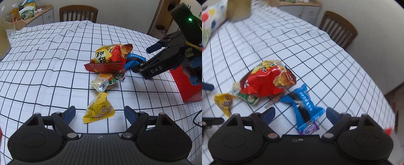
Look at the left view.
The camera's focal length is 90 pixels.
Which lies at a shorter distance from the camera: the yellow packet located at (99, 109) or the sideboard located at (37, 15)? The yellow packet sits closer.
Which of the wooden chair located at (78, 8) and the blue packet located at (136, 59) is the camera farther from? The wooden chair.
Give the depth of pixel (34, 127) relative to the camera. 6 cm, roughly.
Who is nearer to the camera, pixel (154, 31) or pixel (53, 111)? Closer: pixel (53, 111)
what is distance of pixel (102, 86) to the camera 18 cm from the camera.
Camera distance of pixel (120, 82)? Pixel (120, 82) sits about 23 cm away.
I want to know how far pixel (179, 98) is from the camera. It's 23 cm away.
